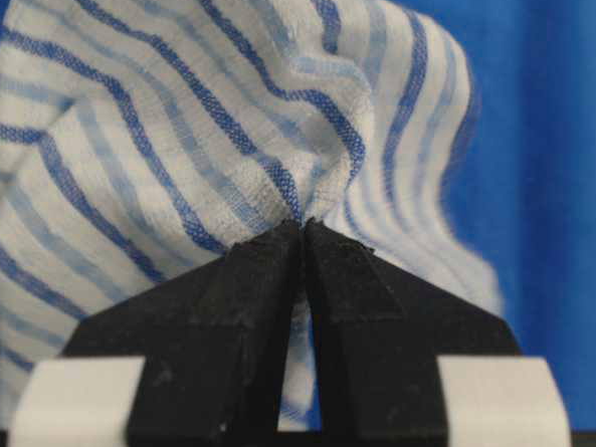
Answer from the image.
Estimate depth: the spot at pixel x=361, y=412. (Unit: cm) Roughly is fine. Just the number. 9
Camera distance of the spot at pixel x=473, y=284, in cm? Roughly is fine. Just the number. 25
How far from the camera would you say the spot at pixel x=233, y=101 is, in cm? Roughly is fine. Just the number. 19
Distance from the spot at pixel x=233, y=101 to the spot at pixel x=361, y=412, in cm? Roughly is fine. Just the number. 12
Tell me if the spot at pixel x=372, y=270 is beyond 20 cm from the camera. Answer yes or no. No
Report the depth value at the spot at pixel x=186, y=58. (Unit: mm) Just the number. 195
